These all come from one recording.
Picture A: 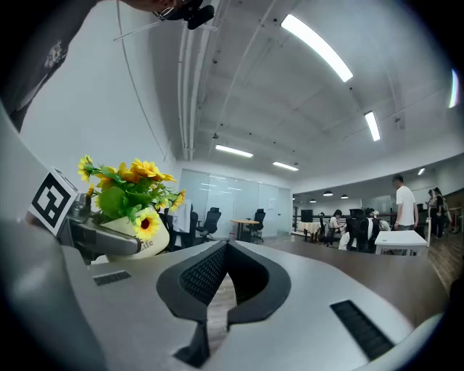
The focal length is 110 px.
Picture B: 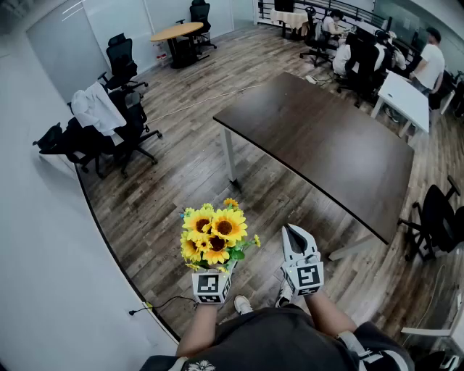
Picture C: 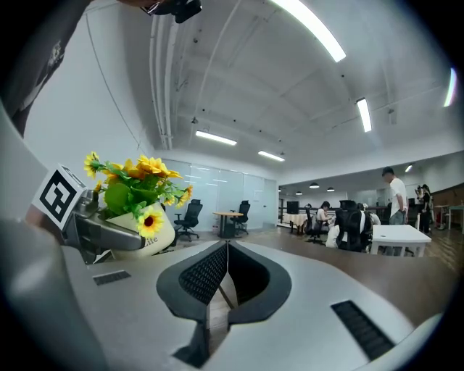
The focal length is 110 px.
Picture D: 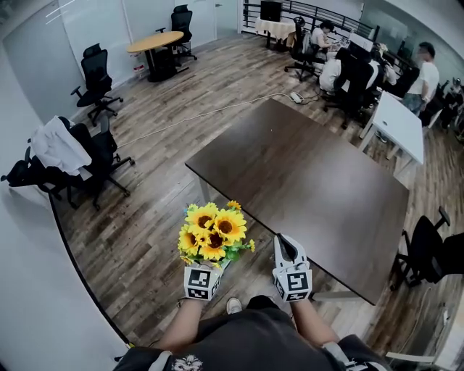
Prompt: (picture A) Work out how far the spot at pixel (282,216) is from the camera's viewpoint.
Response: The camera is 5.24 m from the spot at pixel (282,216).

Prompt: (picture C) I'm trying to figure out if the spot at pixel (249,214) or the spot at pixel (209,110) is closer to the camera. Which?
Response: The spot at pixel (209,110) is closer to the camera.

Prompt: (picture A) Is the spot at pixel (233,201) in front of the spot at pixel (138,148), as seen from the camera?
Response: No

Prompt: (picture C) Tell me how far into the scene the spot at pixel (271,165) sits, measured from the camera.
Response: It's roughly 5.68 m from the lens.

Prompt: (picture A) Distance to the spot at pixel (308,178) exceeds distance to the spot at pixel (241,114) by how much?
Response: by 1.79 m

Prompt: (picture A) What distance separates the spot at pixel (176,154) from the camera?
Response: Maybe 3.87 m.

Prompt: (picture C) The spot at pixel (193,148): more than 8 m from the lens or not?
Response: No

